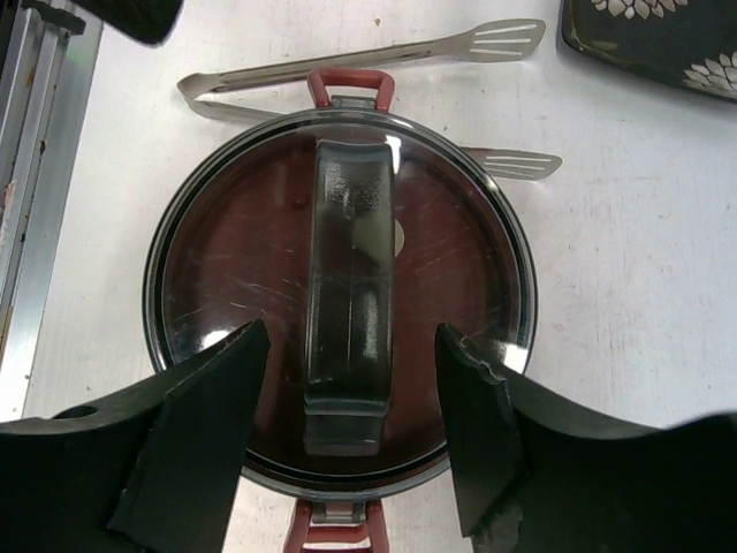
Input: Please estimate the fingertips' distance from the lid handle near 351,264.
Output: The distance from the fingertips to the lid handle near 351,264 is 31 millimeters.
